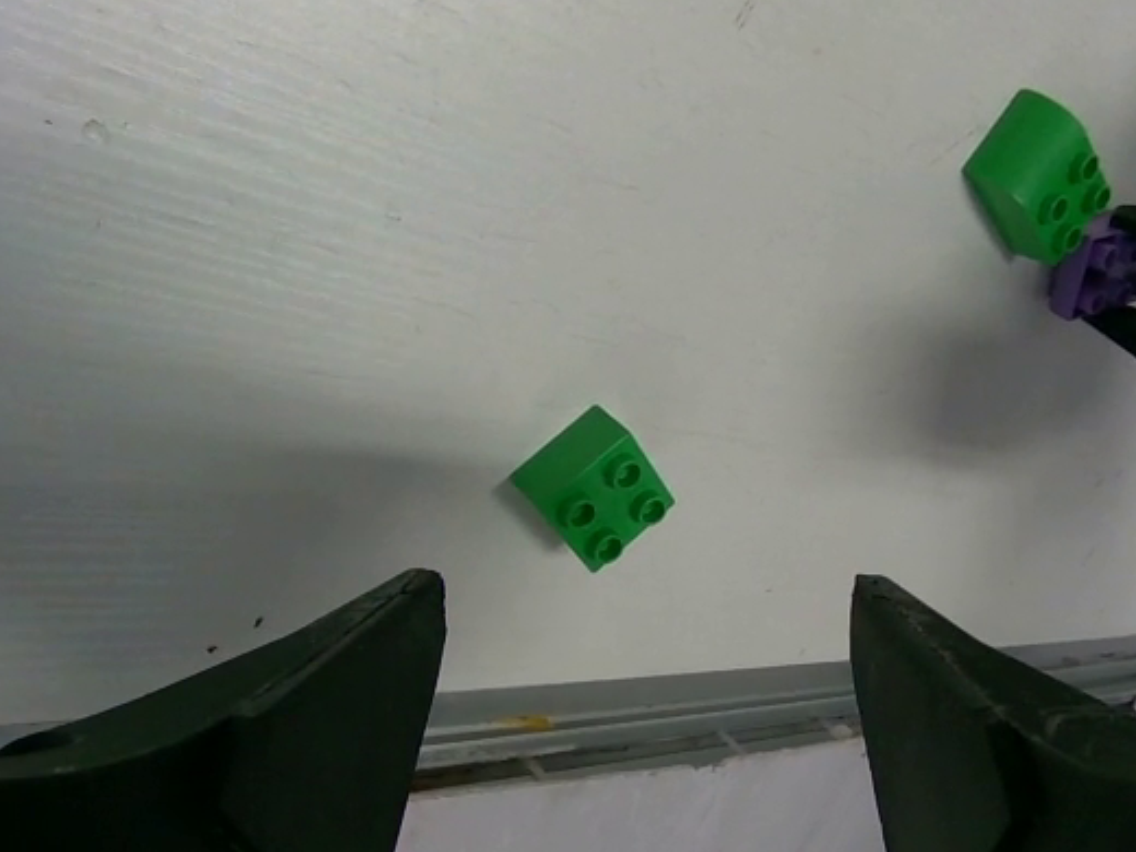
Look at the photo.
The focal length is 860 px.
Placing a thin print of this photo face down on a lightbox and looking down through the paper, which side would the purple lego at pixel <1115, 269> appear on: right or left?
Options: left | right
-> left
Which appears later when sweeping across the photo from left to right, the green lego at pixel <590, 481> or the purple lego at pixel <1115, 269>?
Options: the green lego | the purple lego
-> the purple lego
